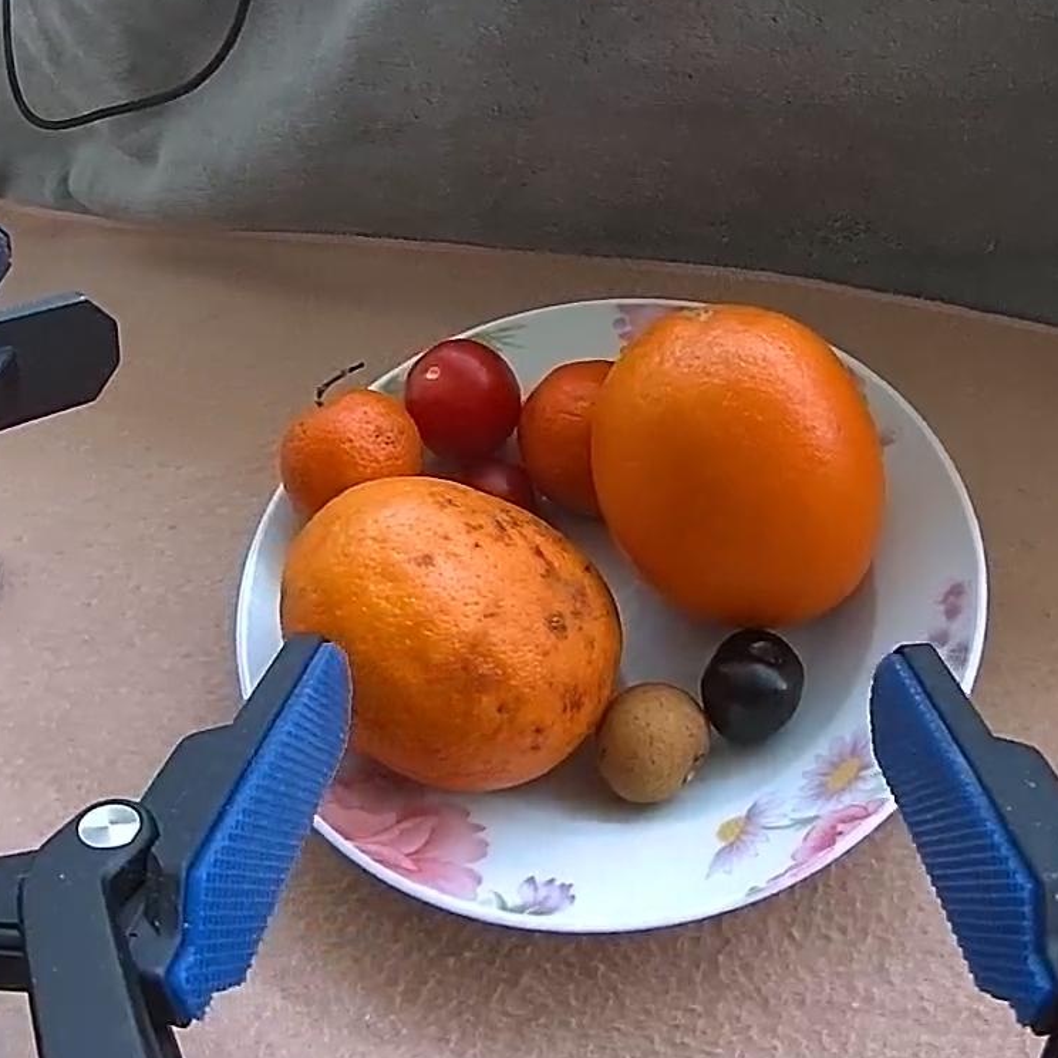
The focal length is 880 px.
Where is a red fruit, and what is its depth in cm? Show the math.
Position in the image: (458, 396)
Edges: (436, 346), (492, 453)
Size in pixels = √((492 - 436)² + (453 - 346)²) = 121 px
True size ≈ 3.2 cm
Distance from the camera = focal length · true size / size in pixels = 880 · 3.2 / 121 = 23.3 cm
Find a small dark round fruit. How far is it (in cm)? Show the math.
Position in the image: (751, 684)
Edges: (712, 724), (790, 647)
Size in pixels = √((790 - 712)² + (724 - 647)²) = 110 px
True size ≈ 2.4 cm
Distance from the camera = focal length · true size / size in pixels = 880 · 2.4 / 110 = 19.2 cm
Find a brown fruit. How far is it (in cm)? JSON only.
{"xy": [474, 627], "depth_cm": 15.2}
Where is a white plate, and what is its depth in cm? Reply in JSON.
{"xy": [553, 852], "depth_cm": 16.1}
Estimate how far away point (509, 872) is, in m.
0.155
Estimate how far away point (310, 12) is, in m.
0.263
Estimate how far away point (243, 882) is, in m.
0.075
